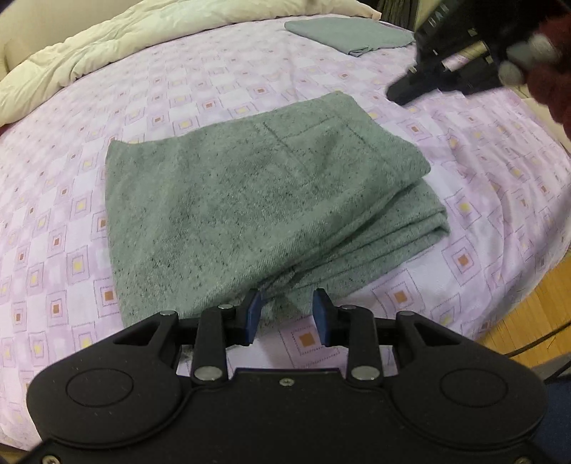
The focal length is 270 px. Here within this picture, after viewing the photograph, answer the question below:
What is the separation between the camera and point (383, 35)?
500mm

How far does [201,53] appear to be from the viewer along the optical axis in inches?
17.93

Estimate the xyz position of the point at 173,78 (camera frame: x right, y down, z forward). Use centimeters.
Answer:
(-20.8, -28.9, 38.7)

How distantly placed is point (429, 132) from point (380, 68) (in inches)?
8.12

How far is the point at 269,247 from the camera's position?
0.16 metres

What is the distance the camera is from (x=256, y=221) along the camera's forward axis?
17.0 centimetres

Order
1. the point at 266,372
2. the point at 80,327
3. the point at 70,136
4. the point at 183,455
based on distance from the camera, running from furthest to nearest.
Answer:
the point at 70,136
the point at 80,327
the point at 266,372
the point at 183,455

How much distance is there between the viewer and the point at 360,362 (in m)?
0.07

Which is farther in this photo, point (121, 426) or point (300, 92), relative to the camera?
point (300, 92)

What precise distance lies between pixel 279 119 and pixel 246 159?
57 mm

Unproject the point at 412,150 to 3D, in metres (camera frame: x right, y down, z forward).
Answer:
(0.100, -0.071, 0.190)

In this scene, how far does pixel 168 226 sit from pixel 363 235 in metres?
0.14

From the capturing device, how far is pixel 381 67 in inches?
15.61

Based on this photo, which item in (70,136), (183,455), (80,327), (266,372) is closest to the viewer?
(183,455)

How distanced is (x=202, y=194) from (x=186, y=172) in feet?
0.10

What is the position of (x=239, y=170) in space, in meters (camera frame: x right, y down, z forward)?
(-0.036, -0.051, 0.193)

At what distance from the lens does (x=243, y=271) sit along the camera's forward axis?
0.15 metres

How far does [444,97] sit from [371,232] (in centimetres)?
33.9

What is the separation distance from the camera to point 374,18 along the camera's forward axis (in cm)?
58.8

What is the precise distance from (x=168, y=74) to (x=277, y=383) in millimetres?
542

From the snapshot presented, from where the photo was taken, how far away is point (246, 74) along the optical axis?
37.3 centimetres

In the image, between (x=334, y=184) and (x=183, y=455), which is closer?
(x=183, y=455)

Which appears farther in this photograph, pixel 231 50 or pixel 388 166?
pixel 231 50
